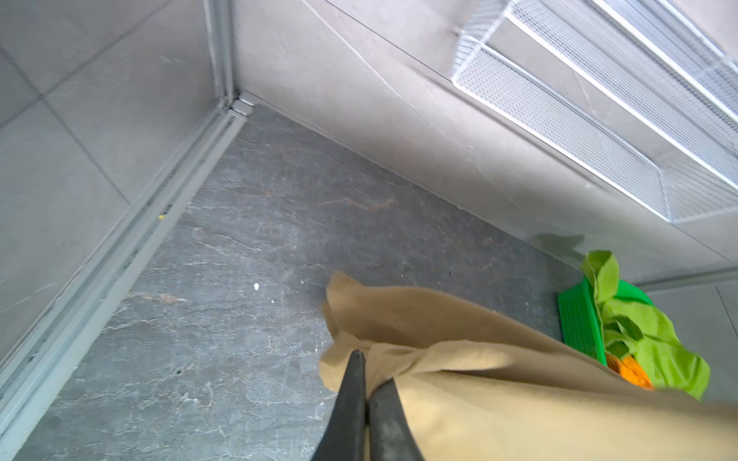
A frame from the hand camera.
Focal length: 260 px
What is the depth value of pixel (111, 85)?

Its depth is about 11.9 inches.

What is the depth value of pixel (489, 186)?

Its depth is about 23.8 inches.

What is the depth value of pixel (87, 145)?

Its depth is about 12.1 inches.

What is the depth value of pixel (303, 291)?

Its depth is about 17.0 inches.

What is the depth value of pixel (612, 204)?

Its depth is about 22.1 inches.

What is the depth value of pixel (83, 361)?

Its depth is about 12.1 inches.

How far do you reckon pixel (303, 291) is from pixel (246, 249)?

About 4.4 inches apart.

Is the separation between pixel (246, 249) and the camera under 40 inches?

yes

